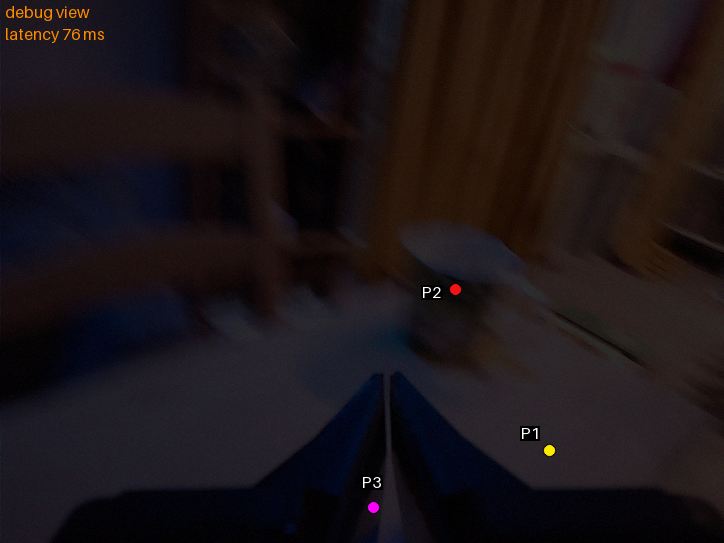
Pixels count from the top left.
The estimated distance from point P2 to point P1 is 12.2cm.
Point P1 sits 30.2cm from the camera.
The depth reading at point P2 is 36.6cm.
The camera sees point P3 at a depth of 9.9cm.
